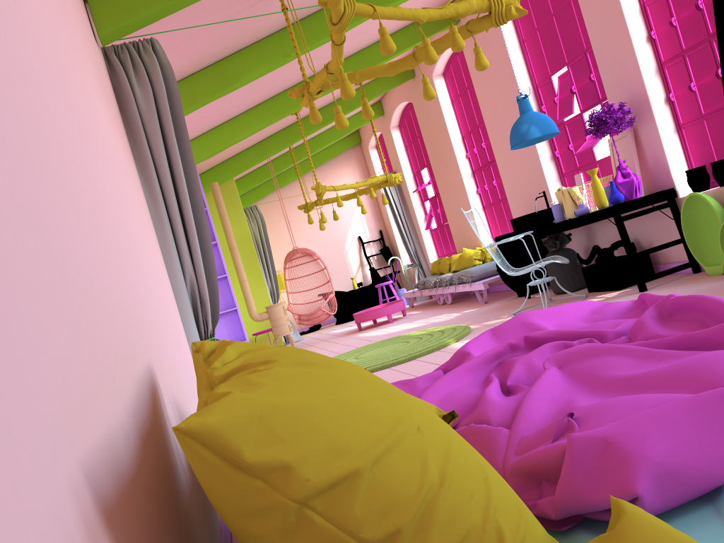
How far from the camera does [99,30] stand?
3688 millimetres

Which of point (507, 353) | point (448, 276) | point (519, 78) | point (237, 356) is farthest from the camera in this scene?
point (448, 276)

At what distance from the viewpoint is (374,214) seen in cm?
1471

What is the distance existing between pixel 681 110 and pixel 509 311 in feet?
8.64

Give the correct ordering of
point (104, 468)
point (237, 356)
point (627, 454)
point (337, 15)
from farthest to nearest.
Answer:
point (337, 15)
point (237, 356)
point (627, 454)
point (104, 468)

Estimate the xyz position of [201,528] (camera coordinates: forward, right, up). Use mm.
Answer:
(1779, -456, -709)

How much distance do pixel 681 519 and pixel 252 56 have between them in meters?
5.60

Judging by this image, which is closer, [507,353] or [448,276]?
[507,353]

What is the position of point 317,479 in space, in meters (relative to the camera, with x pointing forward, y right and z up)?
(0.88, -0.06, -0.28)

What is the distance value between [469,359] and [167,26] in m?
3.60

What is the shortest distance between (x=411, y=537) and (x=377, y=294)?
12.3 meters

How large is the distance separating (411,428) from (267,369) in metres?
0.27

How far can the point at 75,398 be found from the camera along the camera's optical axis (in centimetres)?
86

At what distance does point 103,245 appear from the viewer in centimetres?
154

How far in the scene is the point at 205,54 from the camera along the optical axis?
5.54 meters

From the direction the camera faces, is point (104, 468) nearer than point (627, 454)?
Yes

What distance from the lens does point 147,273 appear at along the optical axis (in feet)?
8.21

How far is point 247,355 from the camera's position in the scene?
1.34 metres

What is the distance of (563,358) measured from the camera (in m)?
2.03

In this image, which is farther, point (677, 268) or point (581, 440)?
point (677, 268)

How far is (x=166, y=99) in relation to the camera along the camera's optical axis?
4.01m

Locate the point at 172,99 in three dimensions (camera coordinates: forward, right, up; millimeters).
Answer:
(4103, -1242, 1174)

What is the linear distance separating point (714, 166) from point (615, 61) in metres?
1.47
